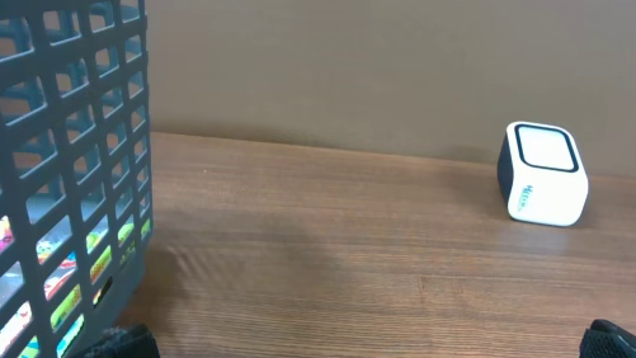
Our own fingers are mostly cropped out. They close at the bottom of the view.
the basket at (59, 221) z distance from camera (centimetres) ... 18.7
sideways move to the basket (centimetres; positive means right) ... -14.3
